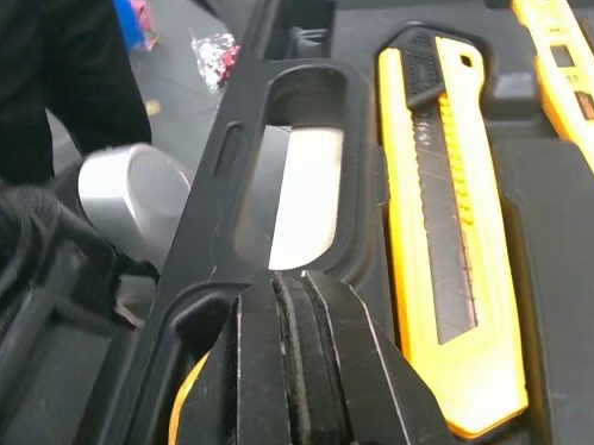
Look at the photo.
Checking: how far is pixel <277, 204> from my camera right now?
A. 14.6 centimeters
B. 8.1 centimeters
A.
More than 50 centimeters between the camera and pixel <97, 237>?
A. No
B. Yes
A.
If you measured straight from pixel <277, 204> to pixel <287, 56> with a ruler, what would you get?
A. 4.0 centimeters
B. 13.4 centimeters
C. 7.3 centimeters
C.
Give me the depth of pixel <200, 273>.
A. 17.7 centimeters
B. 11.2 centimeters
B.
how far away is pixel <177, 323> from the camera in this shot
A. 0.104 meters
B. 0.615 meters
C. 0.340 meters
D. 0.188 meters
A.
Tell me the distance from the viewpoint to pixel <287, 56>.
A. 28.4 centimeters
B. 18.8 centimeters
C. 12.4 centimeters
B.
